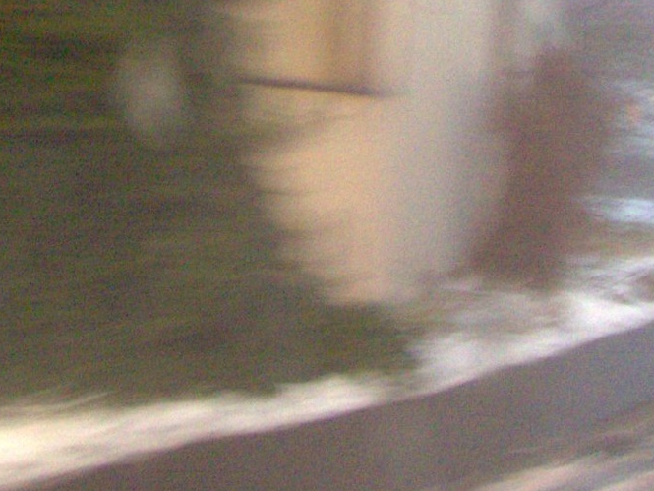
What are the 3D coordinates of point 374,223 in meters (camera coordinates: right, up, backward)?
(0.28, 0.14, -6.19)

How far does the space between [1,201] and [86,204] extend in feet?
1.33

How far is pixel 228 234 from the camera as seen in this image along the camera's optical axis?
537 cm

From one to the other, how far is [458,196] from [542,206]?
0.92 m

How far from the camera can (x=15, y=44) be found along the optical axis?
4.46 meters

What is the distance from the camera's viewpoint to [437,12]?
22.9ft

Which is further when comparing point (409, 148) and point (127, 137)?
point (409, 148)

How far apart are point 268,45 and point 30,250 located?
2.13 m

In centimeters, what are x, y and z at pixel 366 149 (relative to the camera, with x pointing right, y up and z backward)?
(23, 58, -610)

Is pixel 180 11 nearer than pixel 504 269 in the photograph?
Yes

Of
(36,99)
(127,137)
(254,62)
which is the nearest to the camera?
(36,99)

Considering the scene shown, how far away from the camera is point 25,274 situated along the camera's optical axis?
183 inches

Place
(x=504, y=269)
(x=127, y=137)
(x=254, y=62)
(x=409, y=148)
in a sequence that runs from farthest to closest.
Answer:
1. (x=504, y=269)
2. (x=409, y=148)
3. (x=254, y=62)
4. (x=127, y=137)

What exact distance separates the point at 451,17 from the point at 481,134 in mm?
1677

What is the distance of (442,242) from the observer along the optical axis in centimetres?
779

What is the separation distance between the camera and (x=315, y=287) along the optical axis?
5.92 metres

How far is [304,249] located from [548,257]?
10.9 ft

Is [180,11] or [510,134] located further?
[510,134]

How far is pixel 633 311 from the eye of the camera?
28.7 feet

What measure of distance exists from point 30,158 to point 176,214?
0.95m

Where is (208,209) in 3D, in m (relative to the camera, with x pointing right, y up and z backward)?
(-0.65, 0.19, -5.30)

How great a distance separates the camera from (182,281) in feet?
17.2

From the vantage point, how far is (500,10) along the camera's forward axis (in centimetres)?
949
